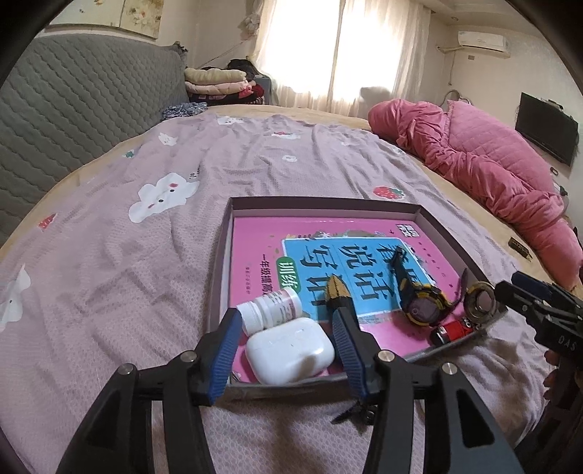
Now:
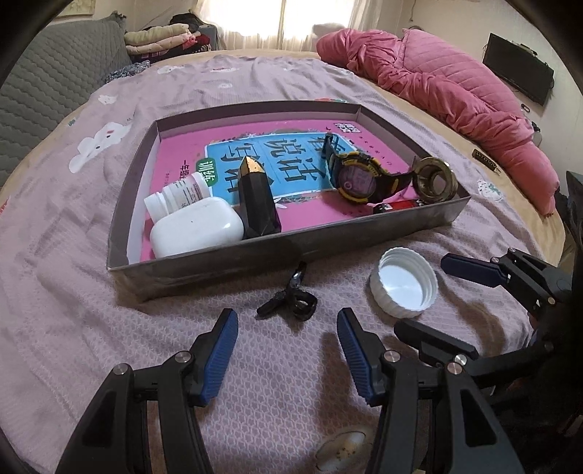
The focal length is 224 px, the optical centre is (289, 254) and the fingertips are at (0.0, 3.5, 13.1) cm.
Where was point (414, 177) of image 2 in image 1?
[466, 297]
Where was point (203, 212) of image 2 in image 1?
[301, 336]
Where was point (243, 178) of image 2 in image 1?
[333, 300]
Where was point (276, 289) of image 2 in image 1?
[351, 401]
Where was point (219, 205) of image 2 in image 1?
[314, 329]
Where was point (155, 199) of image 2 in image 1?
[250, 311]
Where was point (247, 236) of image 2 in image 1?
[338, 361]
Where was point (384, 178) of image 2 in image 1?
[446, 309]
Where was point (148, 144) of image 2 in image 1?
[226, 227]
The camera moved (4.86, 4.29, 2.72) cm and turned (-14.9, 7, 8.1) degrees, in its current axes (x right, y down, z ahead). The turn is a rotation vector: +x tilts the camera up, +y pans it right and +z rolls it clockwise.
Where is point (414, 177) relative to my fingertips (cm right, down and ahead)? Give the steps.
Same point in image 1: (466, 297)
Lens distortion: too large to triangulate
Depth ≈ 17.6 cm
Right of the camera ≈ 11.7 cm
Down from the camera ≈ -7.2 cm
From the fingertips = (right, down, depth) - fingertips = (11.7, -7.2, 17.6) - (0.0, 3.5, 13.1) = (11.7, -10.7, 4.5) cm
Would closing now pinch that exact spot? no
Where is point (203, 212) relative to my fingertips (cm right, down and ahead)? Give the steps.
Same point in image 1: (301, 336)
Lens distortion: too large to triangulate
Depth ≈ 13.1 cm
Right of the camera ≈ -5.3 cm
Down from the camera ≈ -2.7 cm
From the fingertips = (right, down, depth) - fingertips = (-5.3, -2.7, 13.1) - (0.0, 3.5, 13.1) = (-5.3, -6.2, 0.0) cm
Would closing now pinch that exact spot? no
